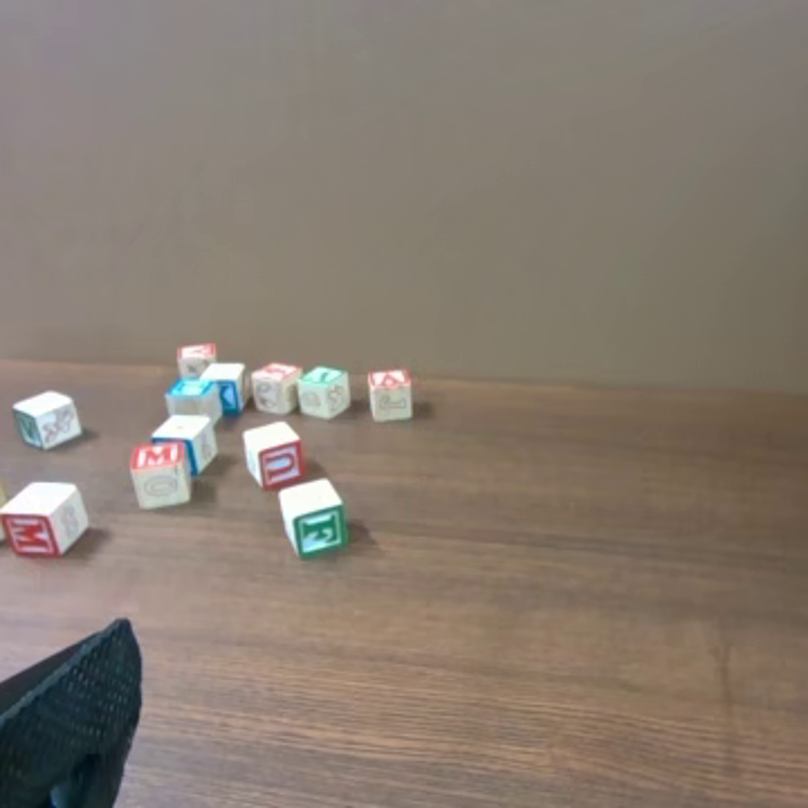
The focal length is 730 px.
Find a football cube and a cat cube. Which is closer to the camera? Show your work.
Football cube: pixel (46, 416), depth ≈ 52.2 cm
Cat cube: pixel (46, 517), depth ≈ 40.5 cm
Depths: 40.5 < 52.2
Answer: cat cube
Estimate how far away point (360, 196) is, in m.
0.59
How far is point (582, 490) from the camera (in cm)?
47.9
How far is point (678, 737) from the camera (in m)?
0.30
